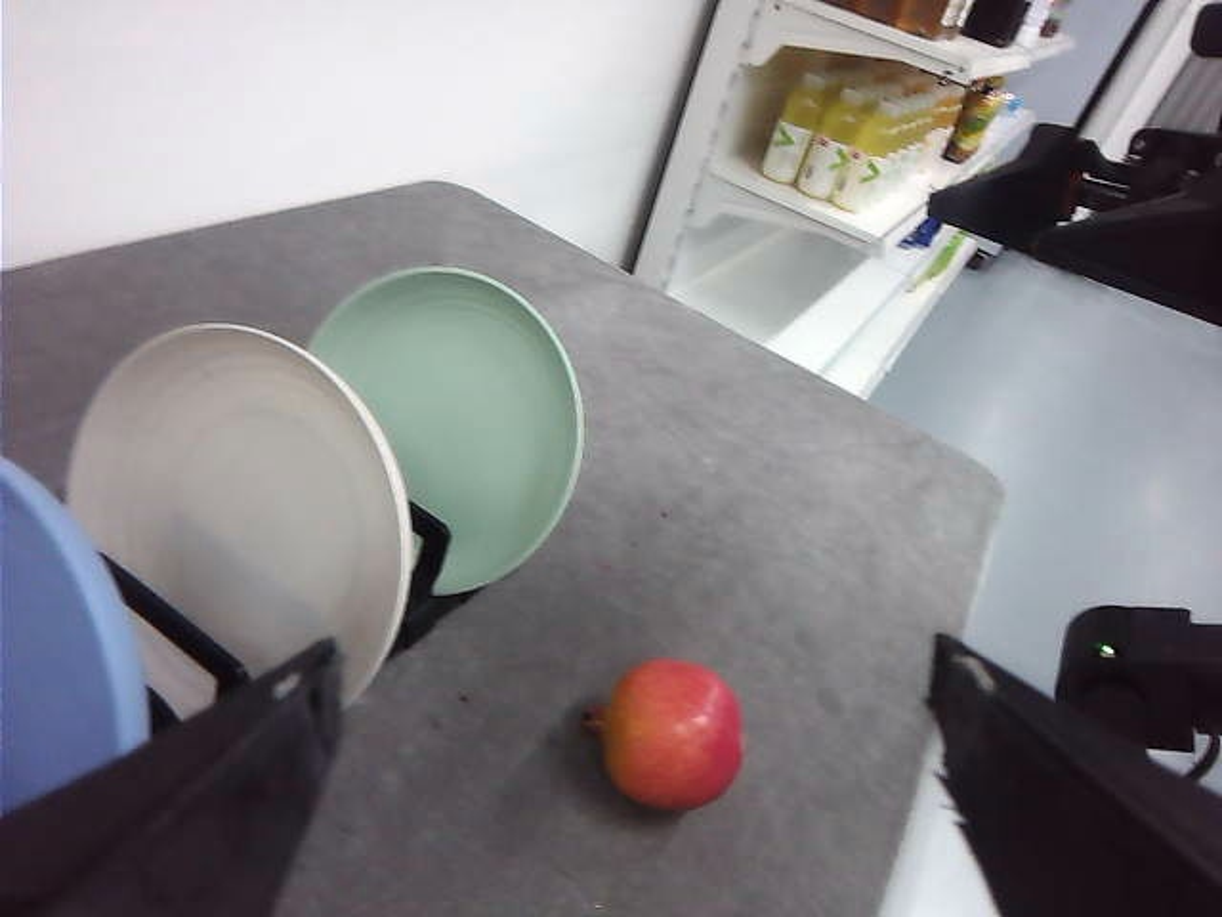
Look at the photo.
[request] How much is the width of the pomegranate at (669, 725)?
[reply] 8.3 centimeters.
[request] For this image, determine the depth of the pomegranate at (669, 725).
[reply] 45.7 centimeters.
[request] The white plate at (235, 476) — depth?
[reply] 44.7 centimeters.
